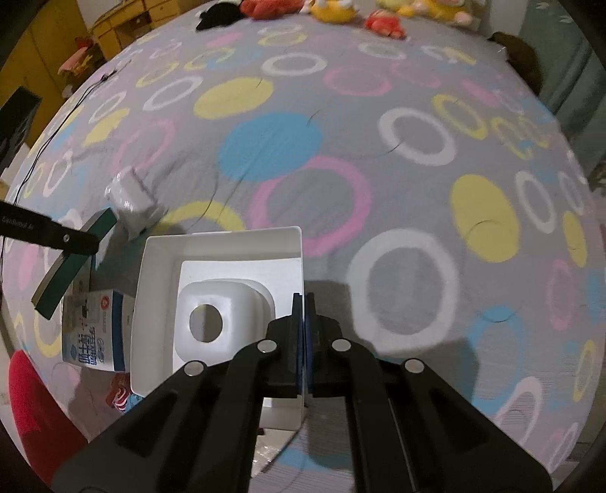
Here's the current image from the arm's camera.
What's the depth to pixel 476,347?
14.9 centimetres.

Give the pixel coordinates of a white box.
227,242

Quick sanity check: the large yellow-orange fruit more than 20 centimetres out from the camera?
I can't see the large yellow-orange fruit here.

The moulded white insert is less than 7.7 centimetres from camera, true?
No.

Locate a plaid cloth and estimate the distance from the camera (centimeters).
I can't spot any plaid cloth.

